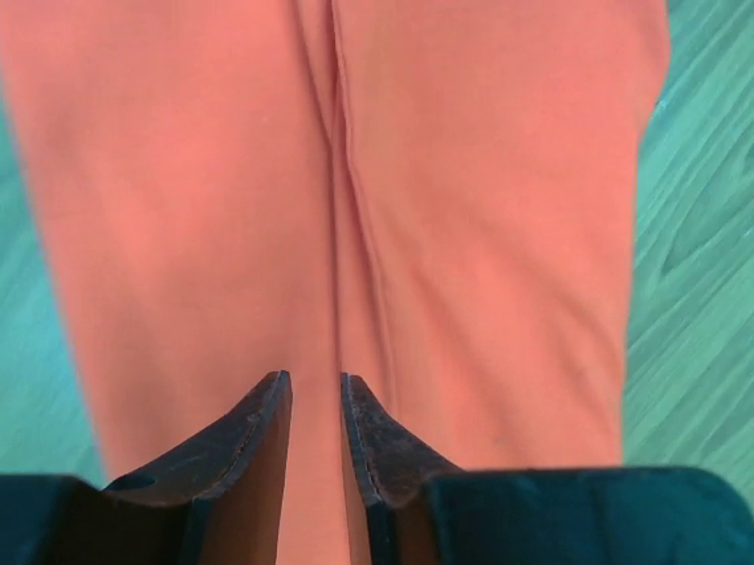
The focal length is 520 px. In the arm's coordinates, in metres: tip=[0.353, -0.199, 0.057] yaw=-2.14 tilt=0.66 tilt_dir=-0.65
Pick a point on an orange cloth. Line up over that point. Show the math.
Orange cloth: at (172, 200)
Going straight down, the gripper lands at: (311, 345)
Gap right in the picture ≈ -0.045 m
Gap up in the picture ≈ 0.051 m
Picture right, in the arm's axes = (cos(yaw), sin(yaw)) = (cos(-2.14), sin(-2.14)) = (-0.539, -0.842)
Picture up, in the arm's axes = (-sin(yaw), cos(yaw)) = (0.842, -0.539)
Move = gap right × picture right + gap up × picture up = -0.045 × (-0.539, -0.842) + 0.051 × (0.842, -0.539) = (0.067, 0.010) m
Target = tip + move = (0.353, -0.199) + (0.067, 0.010) = (0.420, -0.189) m
Distance to move = √(0.067² + 0.010²) = 0.068 m
Lined up before moving (within 0.02 m)? 0.068 ≥ 0.02, so no
